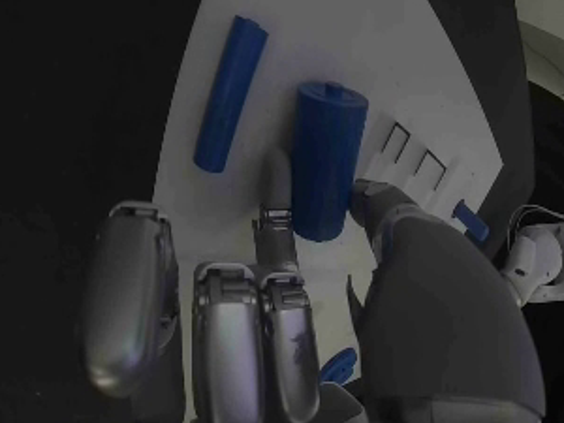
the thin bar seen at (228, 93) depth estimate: 0.084m.
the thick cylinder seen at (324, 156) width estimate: 0.030m.
